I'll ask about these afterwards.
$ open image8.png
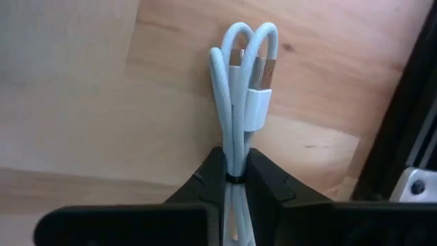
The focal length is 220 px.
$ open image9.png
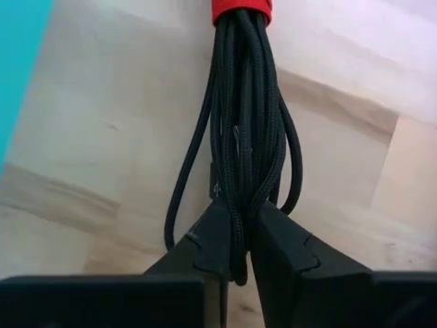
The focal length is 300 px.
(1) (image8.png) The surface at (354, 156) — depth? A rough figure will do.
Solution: 140mm
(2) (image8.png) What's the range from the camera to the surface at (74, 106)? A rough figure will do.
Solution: 87mm
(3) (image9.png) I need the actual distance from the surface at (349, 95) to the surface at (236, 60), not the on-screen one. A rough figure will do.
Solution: 52mm
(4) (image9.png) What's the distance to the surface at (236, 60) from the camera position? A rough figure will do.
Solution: 111mm
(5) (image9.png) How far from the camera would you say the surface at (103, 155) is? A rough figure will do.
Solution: 121mm
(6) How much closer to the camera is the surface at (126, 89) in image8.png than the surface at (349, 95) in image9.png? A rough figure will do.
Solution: 36mm
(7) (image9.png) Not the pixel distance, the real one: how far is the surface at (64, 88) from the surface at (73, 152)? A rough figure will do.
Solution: 26mm
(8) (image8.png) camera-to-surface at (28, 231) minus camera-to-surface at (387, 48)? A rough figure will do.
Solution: -34mm
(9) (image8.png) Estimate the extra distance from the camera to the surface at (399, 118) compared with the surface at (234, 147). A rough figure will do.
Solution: 49mm
